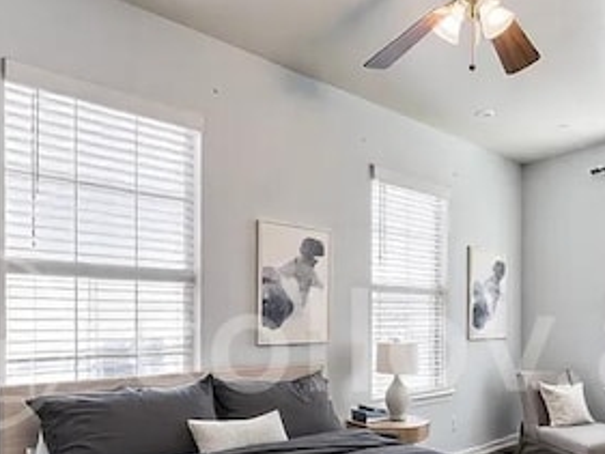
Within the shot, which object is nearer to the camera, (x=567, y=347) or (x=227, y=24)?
(x=227, y=24)

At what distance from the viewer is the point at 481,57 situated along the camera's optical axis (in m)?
3.56

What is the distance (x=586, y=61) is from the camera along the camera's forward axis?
11.7 feet

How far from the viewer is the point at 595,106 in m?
4.25

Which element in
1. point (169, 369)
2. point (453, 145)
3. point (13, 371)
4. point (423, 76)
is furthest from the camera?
point (453, 145)

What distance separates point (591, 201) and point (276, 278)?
10.7ft

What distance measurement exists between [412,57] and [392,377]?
7.03 feet

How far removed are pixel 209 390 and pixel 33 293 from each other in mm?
968

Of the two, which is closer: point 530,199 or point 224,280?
point 224,280

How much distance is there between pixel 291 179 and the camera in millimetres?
3654

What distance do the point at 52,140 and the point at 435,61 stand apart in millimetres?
2293

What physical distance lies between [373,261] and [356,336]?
602 millimetres

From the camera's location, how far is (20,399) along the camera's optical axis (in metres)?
2.31

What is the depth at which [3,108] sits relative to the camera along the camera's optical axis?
2.58 meters

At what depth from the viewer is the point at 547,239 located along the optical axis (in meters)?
5.28

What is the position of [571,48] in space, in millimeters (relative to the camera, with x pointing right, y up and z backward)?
(1567, 971, -3435)

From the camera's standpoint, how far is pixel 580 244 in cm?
503

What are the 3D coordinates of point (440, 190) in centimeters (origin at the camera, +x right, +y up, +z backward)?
(116, 24, -469)

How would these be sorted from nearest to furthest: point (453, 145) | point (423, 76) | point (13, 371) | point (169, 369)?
point (13, 371), point (169, 369), point (423, 76), point (453, 145)

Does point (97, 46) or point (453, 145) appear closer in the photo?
point (97, 46)

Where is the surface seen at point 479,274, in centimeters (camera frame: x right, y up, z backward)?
(161, -49, -492)

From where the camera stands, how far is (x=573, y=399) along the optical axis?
4225 millimetres

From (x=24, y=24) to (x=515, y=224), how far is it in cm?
446
